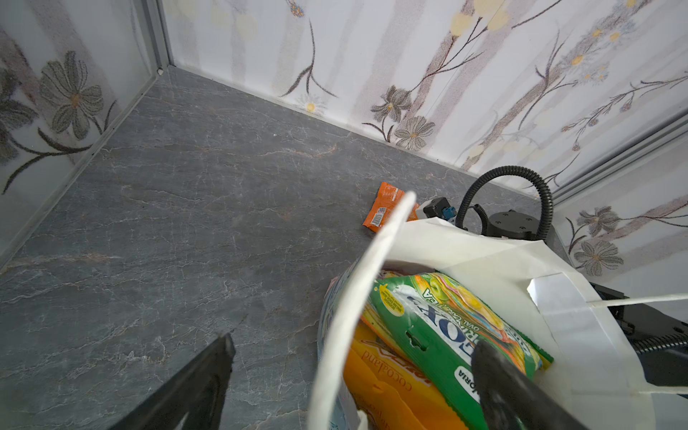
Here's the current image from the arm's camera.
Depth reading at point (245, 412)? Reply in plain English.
279 millimeters.

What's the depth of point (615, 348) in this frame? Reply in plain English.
195 millimeters or so.

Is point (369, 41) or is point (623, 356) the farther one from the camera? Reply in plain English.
I'd go with point (369, 41).

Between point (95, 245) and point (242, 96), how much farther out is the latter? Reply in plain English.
221 millimeters farther.

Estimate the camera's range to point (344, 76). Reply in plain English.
Around 548 millimeters.

